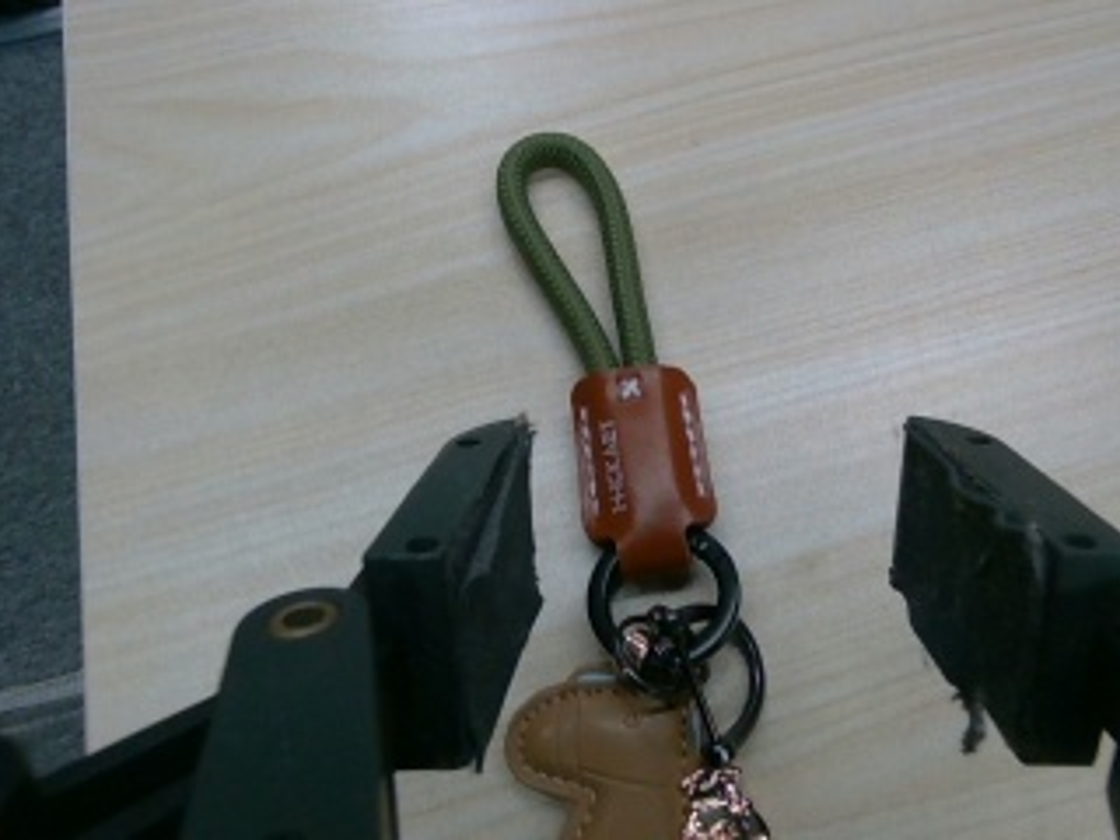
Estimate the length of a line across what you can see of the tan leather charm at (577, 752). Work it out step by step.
Real span ≈ 3.2 cm
Endpoints: (505, 752), (694, 752)
Span in the image = 694 − 505 = 189 px
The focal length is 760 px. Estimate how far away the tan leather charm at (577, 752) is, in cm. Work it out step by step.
Distance = focal length × real span / span in the image = 760 × 3.2 / 189 = 12.9 cm
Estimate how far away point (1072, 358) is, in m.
0.170
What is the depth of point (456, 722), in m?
0.072
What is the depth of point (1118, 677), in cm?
6.8
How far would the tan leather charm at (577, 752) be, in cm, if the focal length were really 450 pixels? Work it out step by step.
Distance = focal length × real span / span in the image = 450 × 3.2 / 189 = 7.6 cm
